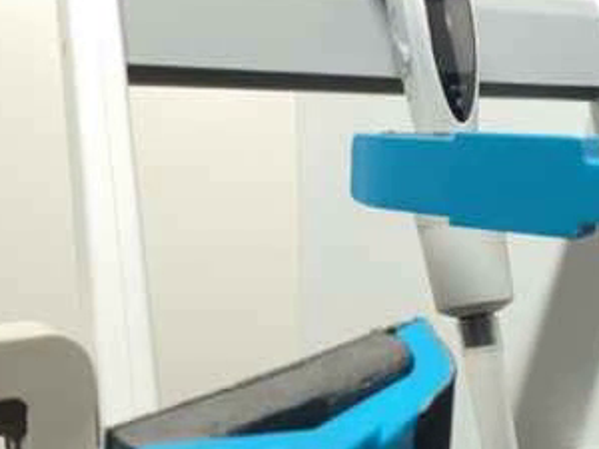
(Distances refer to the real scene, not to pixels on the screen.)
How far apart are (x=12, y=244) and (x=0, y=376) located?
65.6 centimetres

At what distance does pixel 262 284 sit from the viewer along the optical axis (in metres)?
1.035

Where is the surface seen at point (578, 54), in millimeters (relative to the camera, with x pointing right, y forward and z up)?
(139, 435, 85)

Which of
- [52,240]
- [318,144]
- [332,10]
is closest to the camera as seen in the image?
[332,10]

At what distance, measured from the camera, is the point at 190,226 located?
99.6 centimetres

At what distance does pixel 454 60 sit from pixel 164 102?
677mm

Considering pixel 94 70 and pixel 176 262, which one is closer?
pixel 94 70

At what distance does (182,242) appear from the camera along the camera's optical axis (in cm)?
99.2

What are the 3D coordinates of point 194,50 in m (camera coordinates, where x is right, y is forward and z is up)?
(-0.042, 0.353, 0.070)

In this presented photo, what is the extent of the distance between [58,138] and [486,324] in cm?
67.8

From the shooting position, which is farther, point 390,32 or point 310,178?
point 310,178

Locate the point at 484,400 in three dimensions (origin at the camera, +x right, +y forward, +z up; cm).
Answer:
(7.4, 34.7, -7.0)

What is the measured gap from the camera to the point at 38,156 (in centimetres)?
91.5

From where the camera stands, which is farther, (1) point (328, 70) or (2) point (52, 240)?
(2) point (52, 240)

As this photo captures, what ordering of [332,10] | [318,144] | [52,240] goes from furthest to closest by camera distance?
1. [52,240]
2. [318,144]
3. [332,10]

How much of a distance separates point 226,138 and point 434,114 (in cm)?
69.0

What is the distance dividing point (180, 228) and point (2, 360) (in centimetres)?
71.6

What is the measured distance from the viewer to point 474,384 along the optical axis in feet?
1.140

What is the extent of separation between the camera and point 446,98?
0.344 metres

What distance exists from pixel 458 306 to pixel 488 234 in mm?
30

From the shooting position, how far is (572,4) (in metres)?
0.443

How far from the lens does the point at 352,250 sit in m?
0.628

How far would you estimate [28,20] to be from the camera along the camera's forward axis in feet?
2.999
